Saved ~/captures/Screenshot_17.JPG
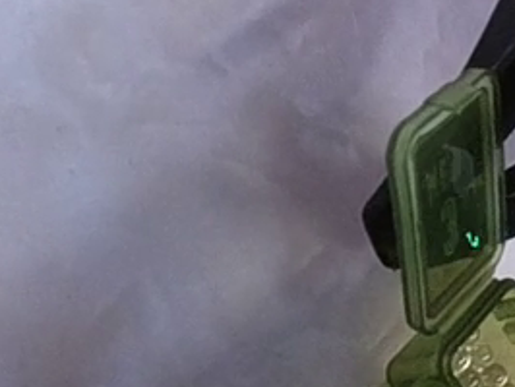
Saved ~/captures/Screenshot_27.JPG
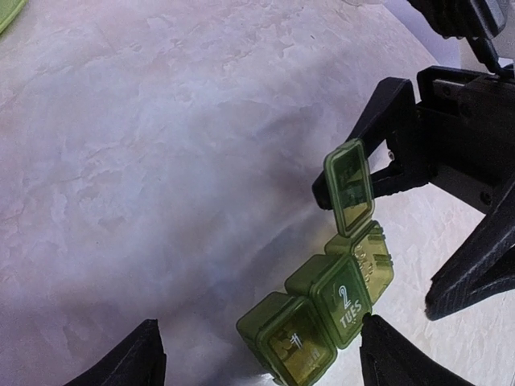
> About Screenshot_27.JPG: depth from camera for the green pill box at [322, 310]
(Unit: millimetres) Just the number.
107
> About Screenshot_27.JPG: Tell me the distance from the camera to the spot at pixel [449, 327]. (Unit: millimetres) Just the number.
169
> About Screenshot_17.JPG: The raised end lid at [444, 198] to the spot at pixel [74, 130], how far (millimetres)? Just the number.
67
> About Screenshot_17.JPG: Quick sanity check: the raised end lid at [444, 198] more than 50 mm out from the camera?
yes
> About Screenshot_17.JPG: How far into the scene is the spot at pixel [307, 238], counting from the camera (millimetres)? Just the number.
136
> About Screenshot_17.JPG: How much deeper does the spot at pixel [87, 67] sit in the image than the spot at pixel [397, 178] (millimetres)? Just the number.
27
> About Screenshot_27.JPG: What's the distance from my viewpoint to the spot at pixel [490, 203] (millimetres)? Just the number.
108
